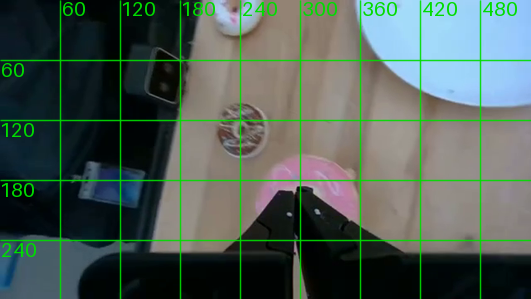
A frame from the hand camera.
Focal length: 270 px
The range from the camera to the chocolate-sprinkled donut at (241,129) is 0.24 m.
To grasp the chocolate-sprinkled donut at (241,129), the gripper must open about 0.05 m.
